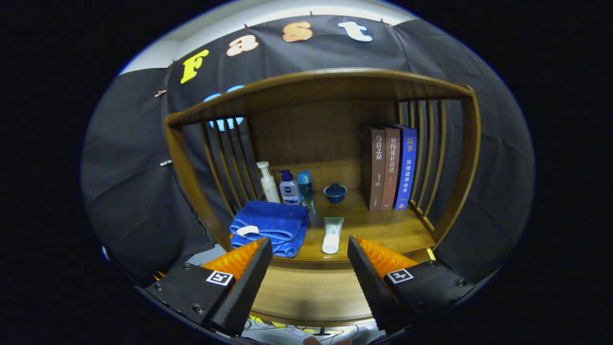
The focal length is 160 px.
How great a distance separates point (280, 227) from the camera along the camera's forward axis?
33.5 centimetres

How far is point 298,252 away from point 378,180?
291 millimetres

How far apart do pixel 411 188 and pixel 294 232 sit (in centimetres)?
37.0

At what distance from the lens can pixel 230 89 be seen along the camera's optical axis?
701mm

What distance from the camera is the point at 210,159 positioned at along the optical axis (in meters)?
0.32

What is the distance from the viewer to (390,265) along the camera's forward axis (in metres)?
0.08

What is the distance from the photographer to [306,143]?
526 millimetres

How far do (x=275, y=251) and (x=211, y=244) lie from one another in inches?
57.99

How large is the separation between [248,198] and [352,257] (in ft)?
1.41

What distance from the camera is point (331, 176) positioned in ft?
1.89

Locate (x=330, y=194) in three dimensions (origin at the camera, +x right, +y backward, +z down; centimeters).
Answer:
(6.2, -48.4, 5.5)

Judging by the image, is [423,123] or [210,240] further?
[210,240]

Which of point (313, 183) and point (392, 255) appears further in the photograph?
point (313, 183)

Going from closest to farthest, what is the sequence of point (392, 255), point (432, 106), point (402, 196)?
point (392, 255) → point (432, 106) → point (402, 196)

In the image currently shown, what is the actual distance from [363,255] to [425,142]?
40.6 centimetres

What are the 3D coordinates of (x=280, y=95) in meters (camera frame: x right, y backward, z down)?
(-0.058, -0.256, -0.182)

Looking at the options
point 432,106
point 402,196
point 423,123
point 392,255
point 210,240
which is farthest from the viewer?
point 210,240

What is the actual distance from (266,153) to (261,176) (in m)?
0.14

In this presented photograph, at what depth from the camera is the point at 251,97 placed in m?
0.22

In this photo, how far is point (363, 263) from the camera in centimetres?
9.3

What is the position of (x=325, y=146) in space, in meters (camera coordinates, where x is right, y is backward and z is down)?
(0.050, -0.525, -0.126)

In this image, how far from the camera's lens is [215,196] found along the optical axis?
1.07m

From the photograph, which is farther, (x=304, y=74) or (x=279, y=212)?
(x=279, y=212)
